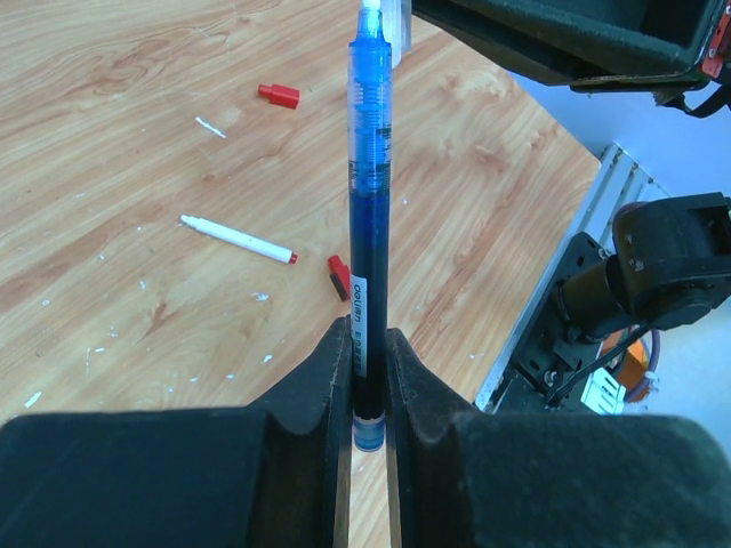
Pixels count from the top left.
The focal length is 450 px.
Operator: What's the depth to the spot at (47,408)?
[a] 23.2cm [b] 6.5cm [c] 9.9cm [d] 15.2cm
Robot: [a] 23.2cm
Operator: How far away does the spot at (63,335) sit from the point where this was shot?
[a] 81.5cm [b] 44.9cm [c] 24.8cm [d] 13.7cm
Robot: [c] 24.8cm
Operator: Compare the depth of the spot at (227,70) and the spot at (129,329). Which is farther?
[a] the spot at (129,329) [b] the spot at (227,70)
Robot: [b] the spot at (227,70)
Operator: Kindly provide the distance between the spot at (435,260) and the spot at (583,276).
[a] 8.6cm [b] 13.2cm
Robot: [b] 13.2cm
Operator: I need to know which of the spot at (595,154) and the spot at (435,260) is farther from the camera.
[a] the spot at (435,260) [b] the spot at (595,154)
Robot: [b] the spot at (595,154)
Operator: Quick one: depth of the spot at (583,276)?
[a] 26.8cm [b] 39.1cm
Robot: [b] 39.1cm
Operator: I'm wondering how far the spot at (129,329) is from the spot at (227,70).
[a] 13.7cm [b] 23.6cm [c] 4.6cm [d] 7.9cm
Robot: [b] 23.6cm
